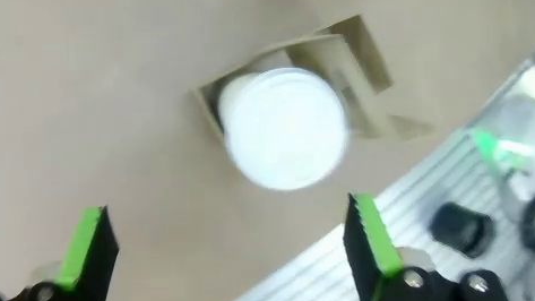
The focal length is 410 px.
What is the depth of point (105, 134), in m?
0.444
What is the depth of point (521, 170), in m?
0.645
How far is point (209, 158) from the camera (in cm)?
46.1
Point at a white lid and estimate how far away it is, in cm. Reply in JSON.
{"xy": [286, 128], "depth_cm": 29.0}
